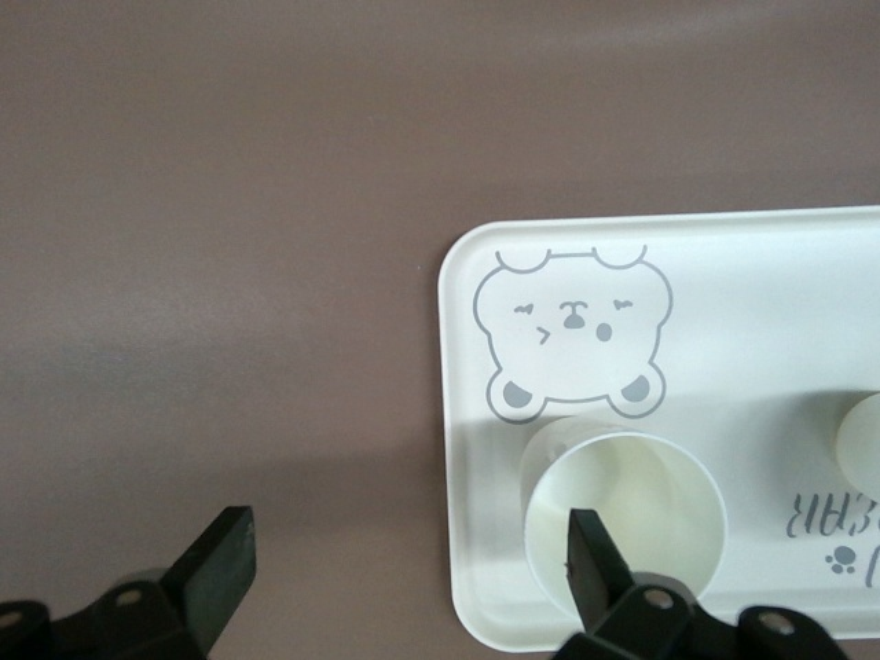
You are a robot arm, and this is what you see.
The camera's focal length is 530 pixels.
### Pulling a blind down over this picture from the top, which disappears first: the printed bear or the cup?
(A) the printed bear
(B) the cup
A

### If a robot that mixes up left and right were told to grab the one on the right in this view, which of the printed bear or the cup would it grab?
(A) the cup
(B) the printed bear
B

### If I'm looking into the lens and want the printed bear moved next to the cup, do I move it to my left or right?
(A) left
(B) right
A

